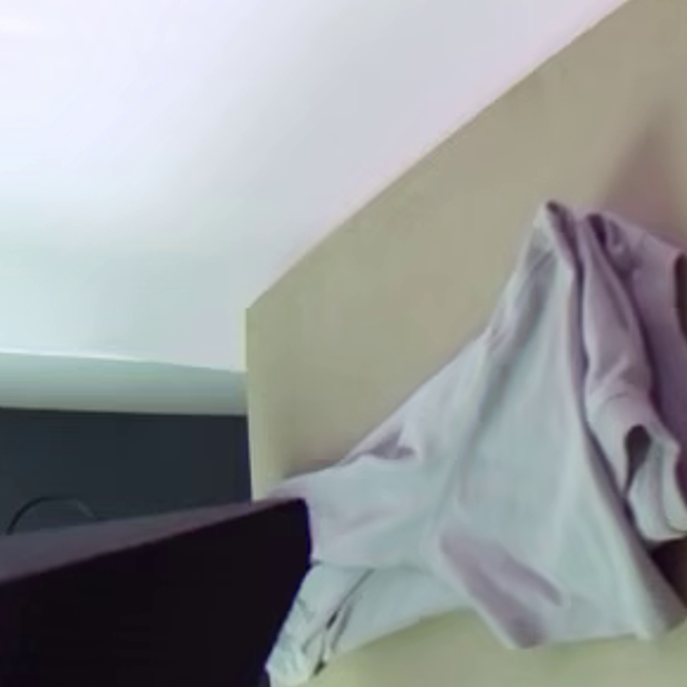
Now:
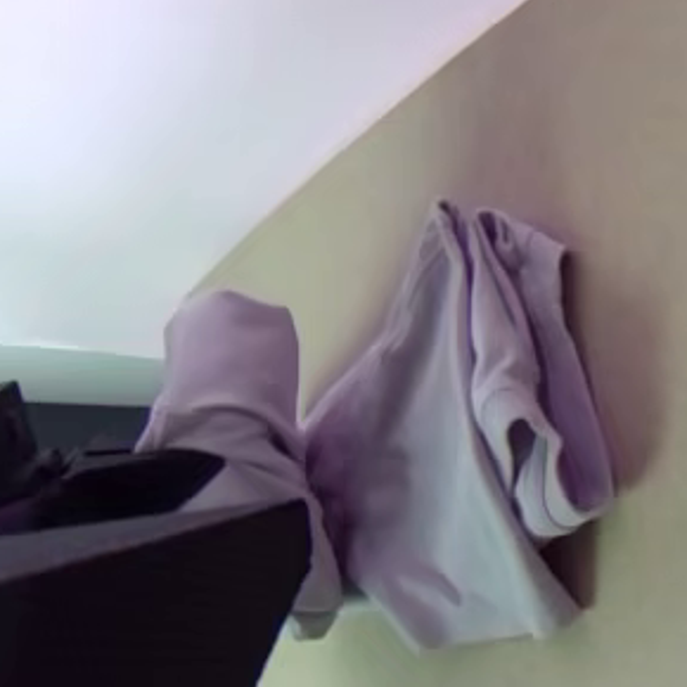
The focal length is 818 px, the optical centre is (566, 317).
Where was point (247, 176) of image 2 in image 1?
[316, 195]
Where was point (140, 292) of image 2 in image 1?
[206, 306]
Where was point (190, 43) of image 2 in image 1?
[264, 72]
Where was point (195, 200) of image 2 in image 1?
[264, 218]
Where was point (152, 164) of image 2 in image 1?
[223, 185]
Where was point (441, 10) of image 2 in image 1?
[508, 39]
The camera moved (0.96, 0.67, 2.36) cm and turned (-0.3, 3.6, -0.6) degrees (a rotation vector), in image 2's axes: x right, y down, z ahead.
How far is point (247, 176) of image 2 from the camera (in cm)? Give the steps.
Same point in image 1: (316, 195)
Lens distortion: too large to triangulate
Depth ~ 63.0 cm
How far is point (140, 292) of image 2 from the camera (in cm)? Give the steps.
Same point in image 1: (206, 306)
Lens distortion: too large to triangulate
Depth ~ 87.0 cm
